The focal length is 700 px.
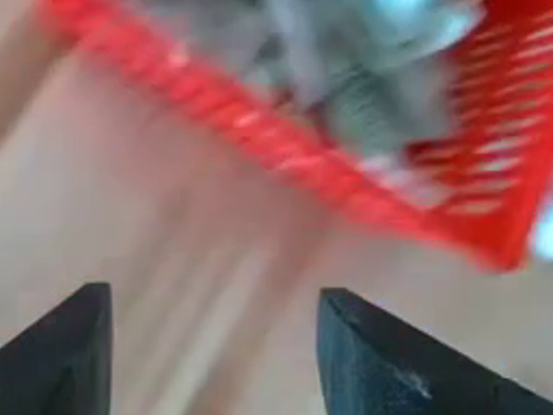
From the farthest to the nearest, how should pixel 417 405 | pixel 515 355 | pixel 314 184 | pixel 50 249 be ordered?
pixel 515 355, pixel 314 184, pixel 50 249, pixel 417 405

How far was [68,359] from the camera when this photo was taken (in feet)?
0.25

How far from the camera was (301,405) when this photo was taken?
220 mm

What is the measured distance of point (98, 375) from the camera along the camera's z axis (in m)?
0.09

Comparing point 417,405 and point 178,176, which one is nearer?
point 417,405

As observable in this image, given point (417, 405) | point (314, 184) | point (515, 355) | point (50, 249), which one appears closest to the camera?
point (417, 405)

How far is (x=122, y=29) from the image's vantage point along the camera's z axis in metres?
0.17

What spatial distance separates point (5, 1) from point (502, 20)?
16.3 cm

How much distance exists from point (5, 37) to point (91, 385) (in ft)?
0.47

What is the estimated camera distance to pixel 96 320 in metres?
0.09

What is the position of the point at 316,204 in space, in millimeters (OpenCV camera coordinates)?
(12, -1, 231)

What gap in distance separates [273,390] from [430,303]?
6.3 cm

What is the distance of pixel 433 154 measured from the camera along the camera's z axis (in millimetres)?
236

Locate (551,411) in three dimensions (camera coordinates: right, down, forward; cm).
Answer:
(2.6, 2.0, 7.3)

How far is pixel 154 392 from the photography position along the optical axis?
0.20 metres

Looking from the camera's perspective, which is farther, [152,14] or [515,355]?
[515,355]

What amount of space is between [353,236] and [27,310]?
10.6 centimetres

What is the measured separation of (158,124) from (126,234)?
0.117 feet

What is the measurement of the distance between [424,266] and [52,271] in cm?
12.3

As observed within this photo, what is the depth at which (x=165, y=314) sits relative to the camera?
0.676ft

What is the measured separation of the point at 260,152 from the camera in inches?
8.33

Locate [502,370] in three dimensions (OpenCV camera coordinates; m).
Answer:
(0.075, 0.055, 0.251)
